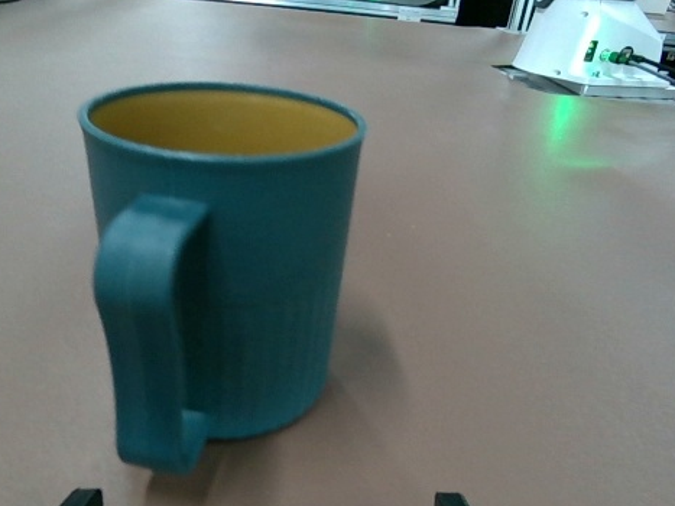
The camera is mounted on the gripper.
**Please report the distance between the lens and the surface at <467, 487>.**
About 16.8 cm

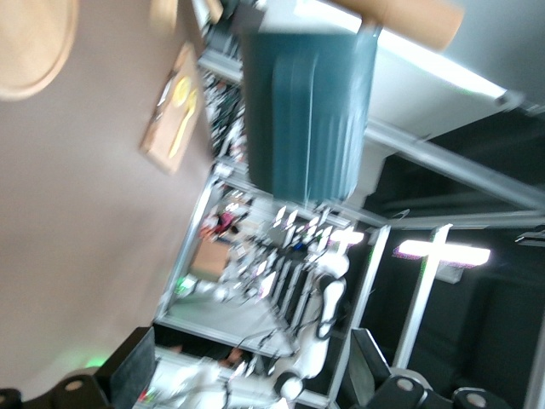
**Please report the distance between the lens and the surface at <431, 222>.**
About 156.8 cm

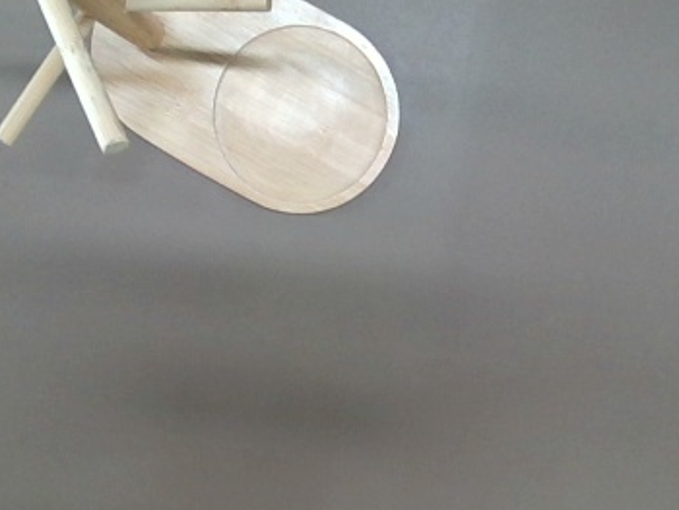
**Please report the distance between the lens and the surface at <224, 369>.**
About 54.7 cm

